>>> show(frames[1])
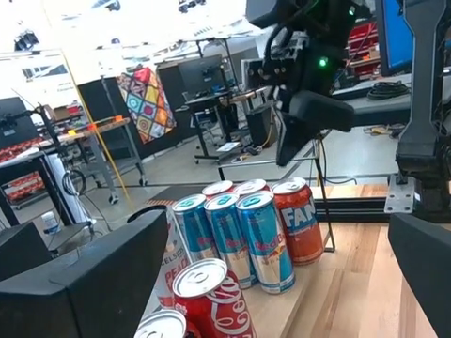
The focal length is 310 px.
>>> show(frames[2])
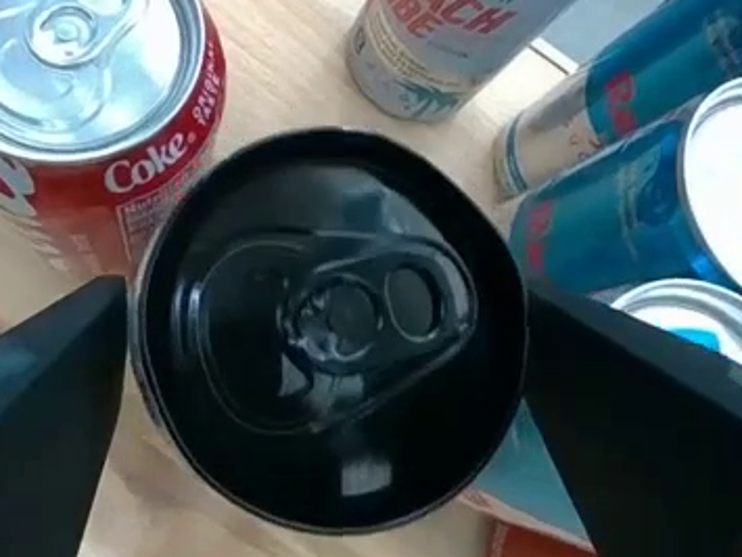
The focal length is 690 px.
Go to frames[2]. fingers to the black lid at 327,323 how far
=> My estimate: 0.016 m.
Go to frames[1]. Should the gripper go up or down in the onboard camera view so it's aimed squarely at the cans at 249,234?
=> Down, as the camera sees it.
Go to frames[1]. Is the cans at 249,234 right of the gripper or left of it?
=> That's left.
